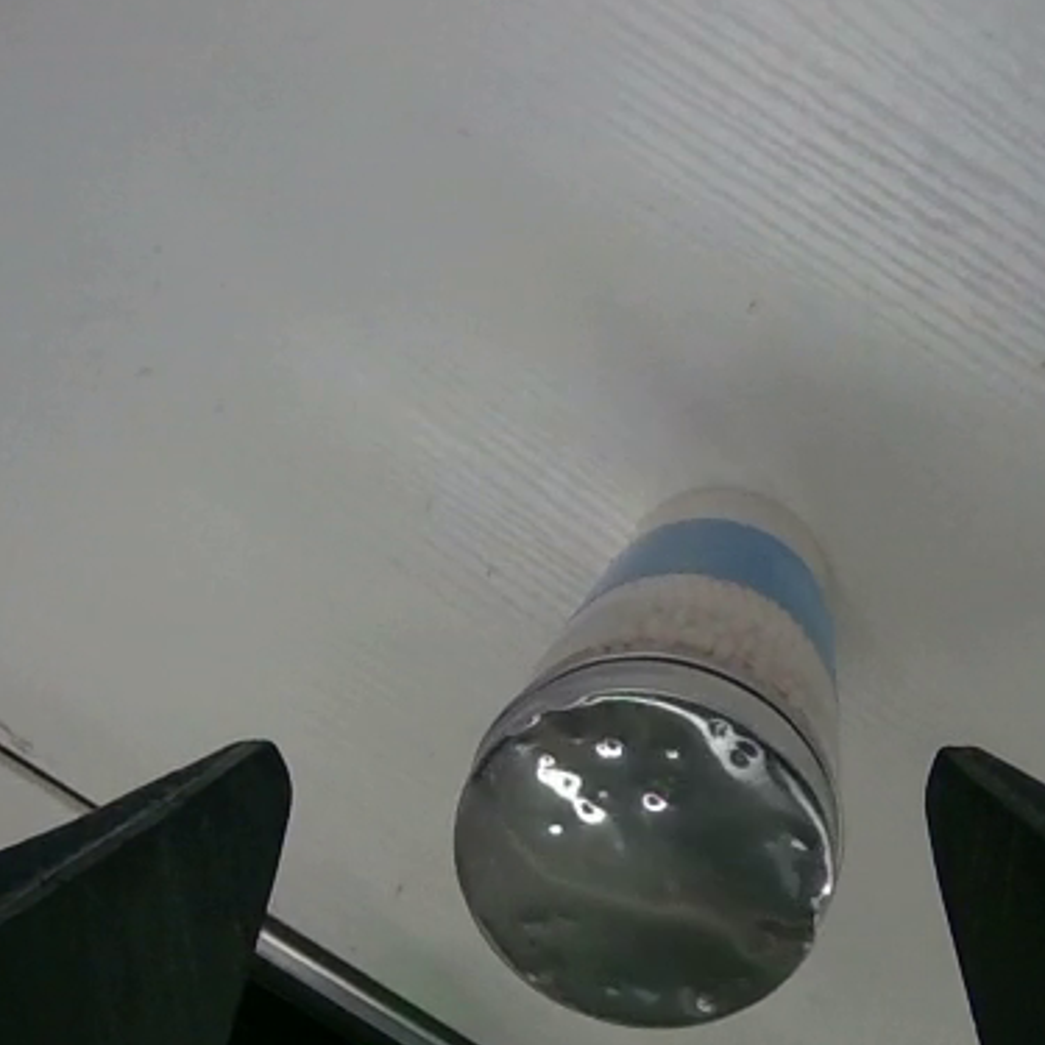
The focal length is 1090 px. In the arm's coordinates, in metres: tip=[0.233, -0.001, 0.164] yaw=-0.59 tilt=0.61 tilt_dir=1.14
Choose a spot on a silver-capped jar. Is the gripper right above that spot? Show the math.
Silver-capped jar: at (647, 854)
Where the gripper would land: (608, 760)
Offset right in the image: about 0.007 m
Offset up in the image: about -0.014 m
Image right, in the arm's axes = (cos(yaw), sin(yaw)) = (cos(-0.59), sin(-0.59)) = (0.831, -0.556)
Image up, in the arm's axes = (-sin(yaw), cos(yaw)) = (0.556, 0.831)
Move = offset right * image right + offset up * image up = 0.007 * (0.831, -0.556) + (-0.014) * (0.556, 0.831) = (-0.002, -0.016) m
Target = tip + move = (0.233, -0.001) + (-0.002, -0.016) = (0.231, -0.017) m
Distance to move = sqrt((-0.002)^2 + (-0.016)^2) = 0.016 m
Lined up (within 0.02 m)? 0.016 < 0.02, so yes
